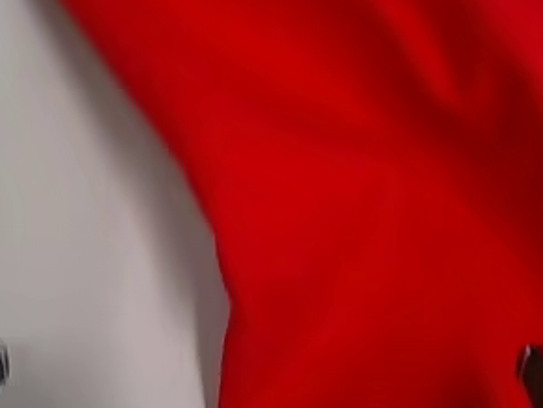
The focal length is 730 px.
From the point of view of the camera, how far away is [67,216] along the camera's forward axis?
10.7cm

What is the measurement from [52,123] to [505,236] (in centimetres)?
7.3

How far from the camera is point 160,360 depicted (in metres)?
0.10

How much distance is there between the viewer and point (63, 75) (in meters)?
0.11

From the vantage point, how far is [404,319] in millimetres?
105

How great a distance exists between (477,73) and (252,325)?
5.5cm

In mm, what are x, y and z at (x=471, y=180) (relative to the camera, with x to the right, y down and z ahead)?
(32, -3, 119)

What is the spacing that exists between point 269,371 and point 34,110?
2.10 inches

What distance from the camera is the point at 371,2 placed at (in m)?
0.12

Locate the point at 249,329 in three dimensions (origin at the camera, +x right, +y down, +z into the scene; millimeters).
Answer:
(-3, 17, 97)

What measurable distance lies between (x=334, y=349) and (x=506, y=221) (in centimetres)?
3.9

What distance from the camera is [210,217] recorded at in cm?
10.4

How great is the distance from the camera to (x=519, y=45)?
0.12 meters

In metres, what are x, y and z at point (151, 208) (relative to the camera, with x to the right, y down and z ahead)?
(-0.018, 0.001, 0.111)

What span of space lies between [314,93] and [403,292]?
0.109ft

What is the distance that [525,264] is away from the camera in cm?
11.8

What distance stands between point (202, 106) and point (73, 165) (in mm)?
22

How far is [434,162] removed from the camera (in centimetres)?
11.8
